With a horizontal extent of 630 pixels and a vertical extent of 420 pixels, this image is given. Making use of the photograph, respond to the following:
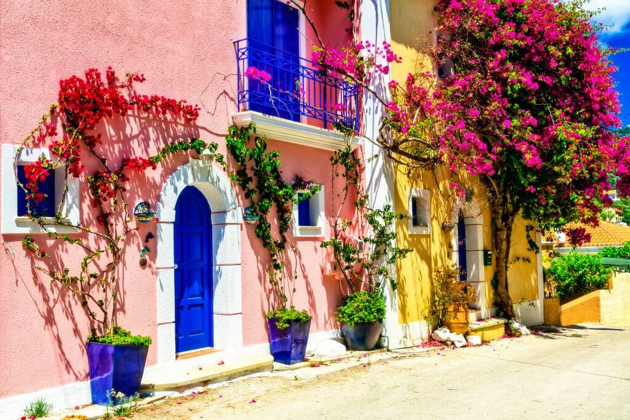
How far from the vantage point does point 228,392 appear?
7520 millimetres

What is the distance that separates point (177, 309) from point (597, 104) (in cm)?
947

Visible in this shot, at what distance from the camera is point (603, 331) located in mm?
14547

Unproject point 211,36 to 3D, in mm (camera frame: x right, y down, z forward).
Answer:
(-1463, -2464, 8484)

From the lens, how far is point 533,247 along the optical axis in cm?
1434

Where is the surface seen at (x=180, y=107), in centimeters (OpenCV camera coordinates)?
(-177, -135, 787)

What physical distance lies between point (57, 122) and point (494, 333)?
9732 millimetres

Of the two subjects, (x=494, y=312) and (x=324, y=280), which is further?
(x=494, y=312)

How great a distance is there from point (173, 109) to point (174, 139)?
41 cm

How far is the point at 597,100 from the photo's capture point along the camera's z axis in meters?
12.4

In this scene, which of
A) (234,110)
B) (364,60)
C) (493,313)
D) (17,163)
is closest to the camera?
(17,163)

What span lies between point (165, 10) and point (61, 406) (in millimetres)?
4990

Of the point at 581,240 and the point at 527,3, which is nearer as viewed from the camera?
the point at 527,3

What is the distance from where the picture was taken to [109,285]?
275 inches

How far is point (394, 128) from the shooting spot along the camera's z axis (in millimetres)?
11125

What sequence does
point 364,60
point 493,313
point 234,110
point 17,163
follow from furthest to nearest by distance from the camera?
point 493,313 > point 364,60 > point 234,110 > point 17,163

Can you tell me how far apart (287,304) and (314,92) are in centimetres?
369

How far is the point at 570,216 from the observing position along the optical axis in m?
13.0

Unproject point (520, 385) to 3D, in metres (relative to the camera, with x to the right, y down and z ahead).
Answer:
(2.84, 2.42, 8.23)

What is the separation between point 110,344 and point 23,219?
1.59m

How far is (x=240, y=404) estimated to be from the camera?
7.04 meters

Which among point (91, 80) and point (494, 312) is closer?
point (91, 80)

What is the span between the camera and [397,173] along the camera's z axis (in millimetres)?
11320
